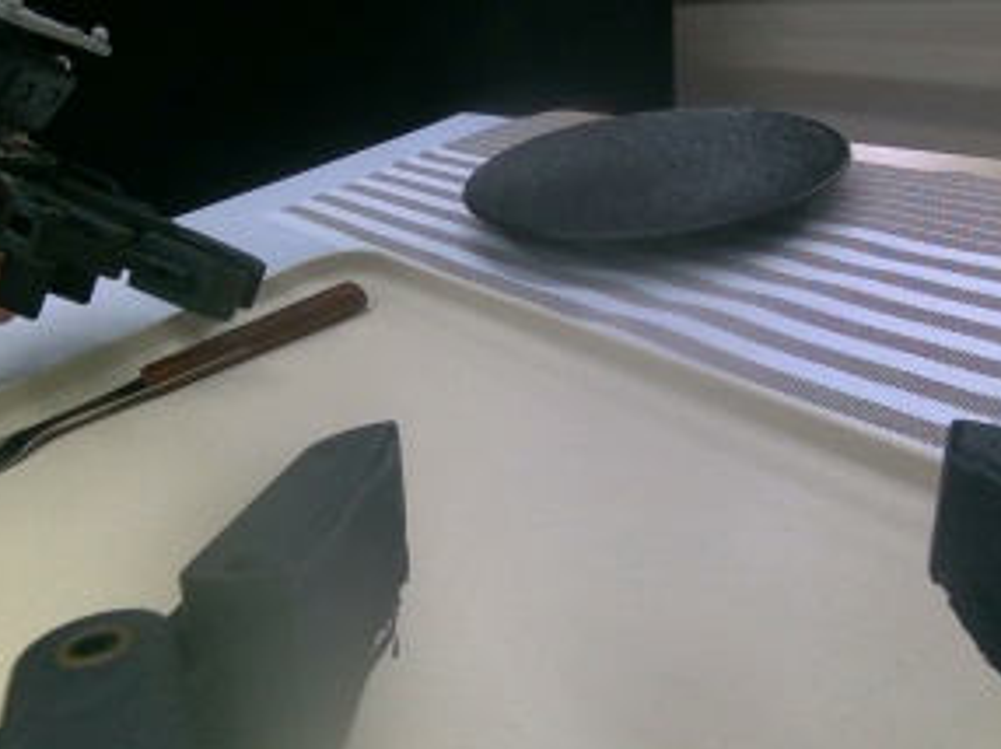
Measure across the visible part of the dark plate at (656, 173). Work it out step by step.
True size: about 20.2 cm
Edges: (463, 199), (849, 150)
Size in the image = sqrt((849 - 463)^2 + (199 - 150)^2) = 389 px
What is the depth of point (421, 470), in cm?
24.9
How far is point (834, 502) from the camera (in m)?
0.212
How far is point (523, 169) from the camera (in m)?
0.449
